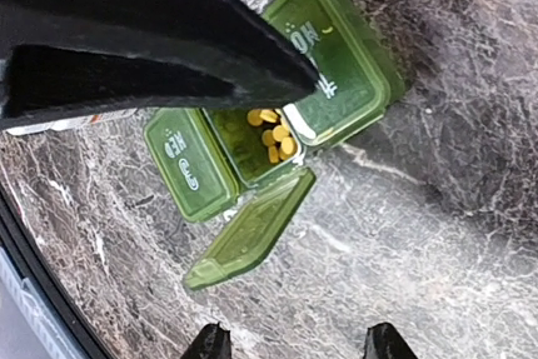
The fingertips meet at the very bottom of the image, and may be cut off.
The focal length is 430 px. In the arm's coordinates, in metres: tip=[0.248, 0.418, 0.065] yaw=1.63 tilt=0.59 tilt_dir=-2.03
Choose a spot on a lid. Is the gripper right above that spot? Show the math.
Lid: pixel (242, 247)
Where the gripper would land: (374, 259)
Offset right in the picture ≈ -0.013 m
Offset up in the picture ≈ 0.024 m
Picture right, in the arm's axes = (cos(yaw), sin(yaw)) = (cos(1.63), sin(1.63)) = (-0.059, 0.998)
Picture up, in the arm's axes = (-sin(yaw), cos(yaw)) = (-0.998, -0.059)
Move = offset right × picture right + offset up × picture up = -0.013 × (-0.059, 0.998) + 0.024 × (-0.998, -0.059) = (-0.023, -0.014) m
Target = tip + move = (0.248, 0.418) + (-0.023, -0.014) = (0.225, 0.404) m
Distance to move = √((-0.023)² + (-0.014)²) = 0.027 m
Lined up (within 0.02 m)? 0.027 ≥ 0.02, so no
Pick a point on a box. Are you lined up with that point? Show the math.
Box: pixel (209, 153)
Where the gripper would land: (374, 259)
Offset right in the picture ≈ -0.047 m
Offset up in the picture ≈ 0.037 m
Picture right, in the arm's axes = (cos(yaw), sin(yaw)) = (cos(1.63), sin(1.63)) = (-0.059, 0.998)
Picture up, in the arm's axes = (-sin(yaw), cos(yaw)) = (-0.998, -0.059)
Move = offset right × picture right + offset up × picture up = -0.047 × (-0.059, 0.998) + 0.037 × (-0.998, -0.059) = (-0.034, -0.049) m
Target = tip + move = (0.248, 0.418) + (-0.034, -0.049) = (0.214, 0.369) m
Distance to move = √((-0.034)² + (-0.049)²) = 0.060 m
Lined up (within 0.02 m)? 0.060 ≥ 0.02, so no
